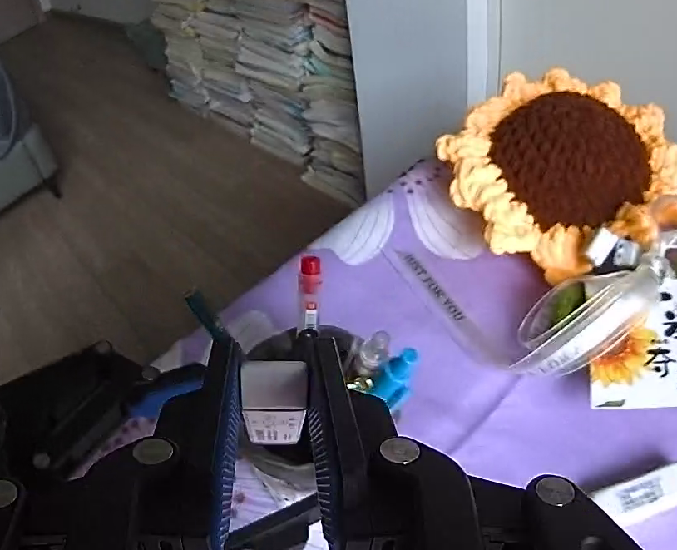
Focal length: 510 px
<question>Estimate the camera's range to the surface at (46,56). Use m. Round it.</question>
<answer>roughly 2.27 m</answer>
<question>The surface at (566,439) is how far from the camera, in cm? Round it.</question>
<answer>roughly 27 cm</answer>
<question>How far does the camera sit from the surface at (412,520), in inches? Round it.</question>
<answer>roughly 3 in</answer>
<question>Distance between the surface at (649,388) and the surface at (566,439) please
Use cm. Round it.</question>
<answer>roughly 6 cm</answer>
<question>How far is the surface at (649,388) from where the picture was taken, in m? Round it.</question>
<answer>roughly 0.25 m</answer>
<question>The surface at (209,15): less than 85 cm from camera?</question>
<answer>no</answer>
